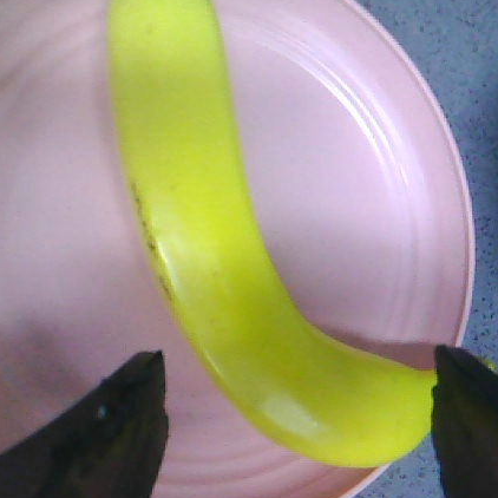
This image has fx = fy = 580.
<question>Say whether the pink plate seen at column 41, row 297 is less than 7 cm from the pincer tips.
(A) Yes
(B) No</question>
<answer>B</answer>
